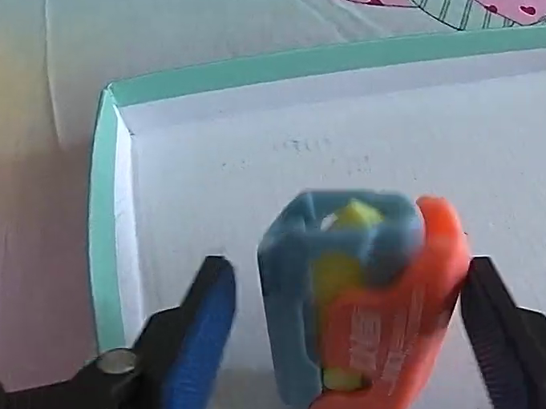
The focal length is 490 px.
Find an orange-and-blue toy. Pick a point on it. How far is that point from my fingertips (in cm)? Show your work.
Where the fingertips would meet: at (343, 271), depth ≈ 13.1 cm
Orange-and-blue toy: at (361, 272), depth ≈ 9.7 cm
Forward = object depth − fingertip depth = 9.7 − 13.1 = -3.4 cm
Right of the fingertips ≈ 0.4 cm
Down from the fingertips ≈ -0.9 cm
Total distance = √(forward² + right² + down²) = √((-3.4)² + 0.4² + (-0.9)²) = 3.5 cm
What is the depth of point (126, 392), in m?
0.07
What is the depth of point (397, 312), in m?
0.10
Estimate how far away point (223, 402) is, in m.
0.14
